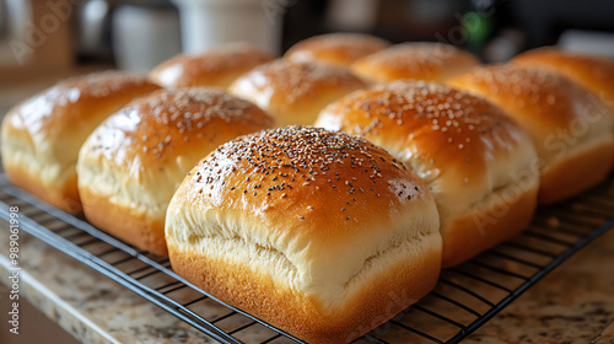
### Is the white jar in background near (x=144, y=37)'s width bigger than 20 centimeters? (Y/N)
N.

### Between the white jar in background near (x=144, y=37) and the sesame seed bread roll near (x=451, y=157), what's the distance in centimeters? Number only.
66.9

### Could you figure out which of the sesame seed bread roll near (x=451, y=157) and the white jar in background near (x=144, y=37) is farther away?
white jar in background

